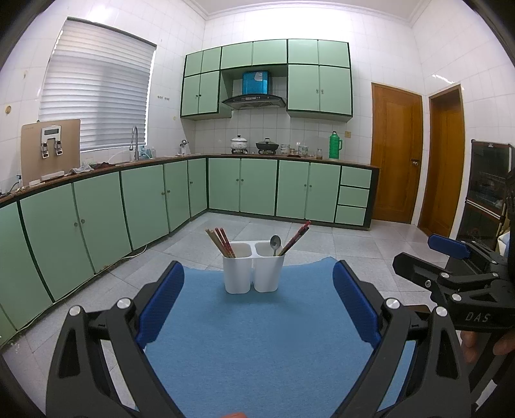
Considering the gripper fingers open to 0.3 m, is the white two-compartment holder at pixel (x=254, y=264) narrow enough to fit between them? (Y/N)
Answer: Y.
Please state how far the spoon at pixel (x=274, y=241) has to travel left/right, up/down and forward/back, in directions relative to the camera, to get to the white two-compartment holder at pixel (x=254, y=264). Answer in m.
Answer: Left 0.049 m, down 0.049 m, back 0.043 m.
